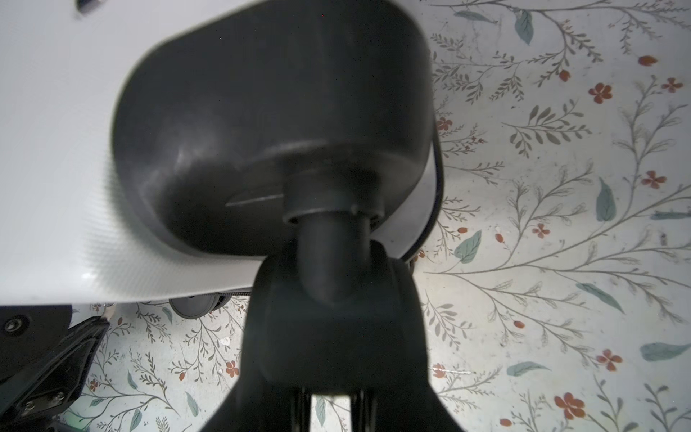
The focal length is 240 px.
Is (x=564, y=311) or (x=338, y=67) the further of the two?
(x=564, y=311)

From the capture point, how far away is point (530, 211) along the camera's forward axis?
219 millimetres

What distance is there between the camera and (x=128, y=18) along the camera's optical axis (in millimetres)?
68

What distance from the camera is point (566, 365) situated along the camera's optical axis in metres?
0.200

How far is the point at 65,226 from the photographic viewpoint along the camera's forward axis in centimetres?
6.5

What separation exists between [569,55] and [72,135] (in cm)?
34.9

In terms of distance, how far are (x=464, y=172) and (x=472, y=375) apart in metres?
0.176

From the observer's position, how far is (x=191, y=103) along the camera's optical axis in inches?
2.07

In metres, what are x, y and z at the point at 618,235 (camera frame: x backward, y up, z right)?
(-0.199, -0.019, 0.235)

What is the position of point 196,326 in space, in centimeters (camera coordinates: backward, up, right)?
(-31.4, -14.0, -17.7)

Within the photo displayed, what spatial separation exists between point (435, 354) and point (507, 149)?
0.195 meters

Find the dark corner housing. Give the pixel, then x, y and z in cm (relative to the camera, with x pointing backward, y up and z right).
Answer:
(269, 123), at (-4.9, 1.6, -1.3)

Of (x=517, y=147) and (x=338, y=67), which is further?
(x=517, y=147)

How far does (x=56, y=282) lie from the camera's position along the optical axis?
2.63 inches

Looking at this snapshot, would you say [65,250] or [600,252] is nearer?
[65,250]

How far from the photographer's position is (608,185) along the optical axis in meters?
0.205

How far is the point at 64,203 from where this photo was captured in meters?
0.065

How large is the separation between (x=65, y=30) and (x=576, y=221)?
32.9 centimetres
